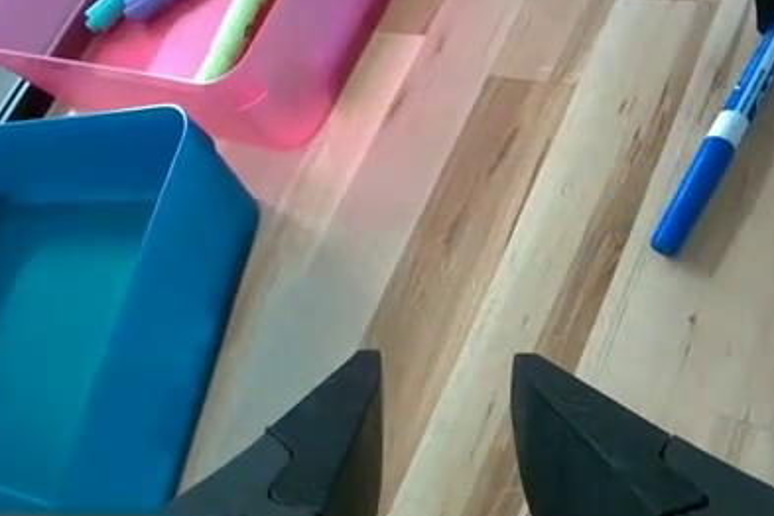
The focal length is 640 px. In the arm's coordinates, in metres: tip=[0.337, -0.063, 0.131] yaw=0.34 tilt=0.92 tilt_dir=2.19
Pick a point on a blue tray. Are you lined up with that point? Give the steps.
Blue tray: pixel (62, 337)
Spot straight below the gripper: (558, 510)
Offset right in the image ≈ -0.253 m
Offset up in the image ≈ 0.106 m
Image right, in the arm's axes = (cos(yaw), sin(yaw)) = (cos(0.34), sin(0.34)) = (0.943, 0.333)
Image up, in the arm's axes = (-sin(yaw), cos(yaw)) = (-0.333, 0.943)
Move = offset right × image right + offset up × image up = -0.253 × (0.943, 0.333) + 0.106 × (-0.333, 0.943) = (-0.274, 0.016) m
Target = tip + move = (0.337, -0.063) + (-0.274, 0.016) = (0.063, -0.047) m
Distance to move = √((-0.274)² + 0.016²) = 0.274 m
Lined up (within 0.02 m)? 0.274 ≥ 0.02, so no
